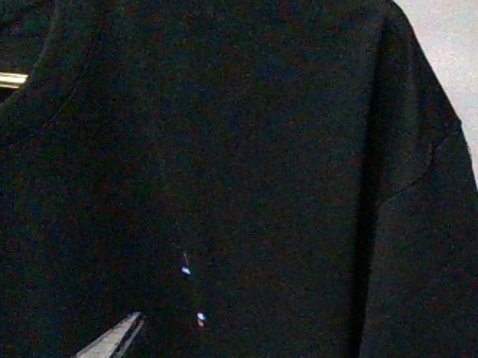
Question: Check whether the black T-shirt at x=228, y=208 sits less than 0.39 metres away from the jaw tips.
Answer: yes

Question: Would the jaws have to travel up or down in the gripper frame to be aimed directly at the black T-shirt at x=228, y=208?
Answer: down

